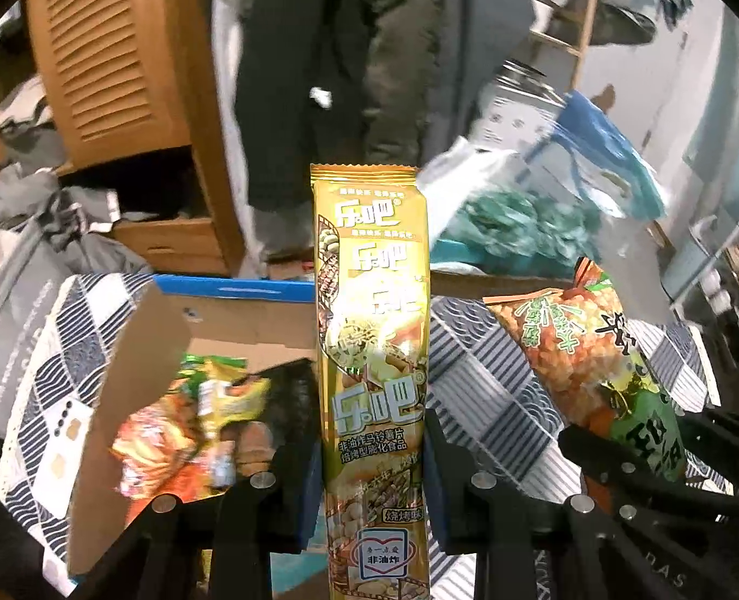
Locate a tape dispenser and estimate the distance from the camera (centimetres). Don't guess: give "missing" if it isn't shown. missing
nearer the camera? point (286, 205) or point (395, 131)
Answer in a sentence. Point (395, 131) is the nearer one.
Where in the image can you see a long gold foil snack packet? Don't guess: give "missing" if it isn't shown. (373, 356)
